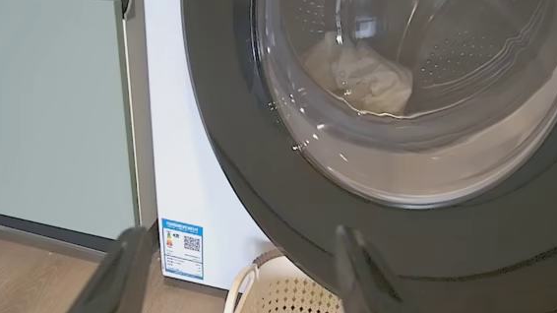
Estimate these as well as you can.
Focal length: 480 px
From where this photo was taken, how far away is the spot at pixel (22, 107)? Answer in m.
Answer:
0.676 m
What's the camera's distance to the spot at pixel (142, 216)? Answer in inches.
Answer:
29.4 in
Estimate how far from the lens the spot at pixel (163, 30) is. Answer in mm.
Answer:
568 mm
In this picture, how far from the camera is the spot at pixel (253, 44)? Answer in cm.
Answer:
53.7 cm
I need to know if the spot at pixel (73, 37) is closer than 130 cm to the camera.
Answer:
Yes
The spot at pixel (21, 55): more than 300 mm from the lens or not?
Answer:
Yes
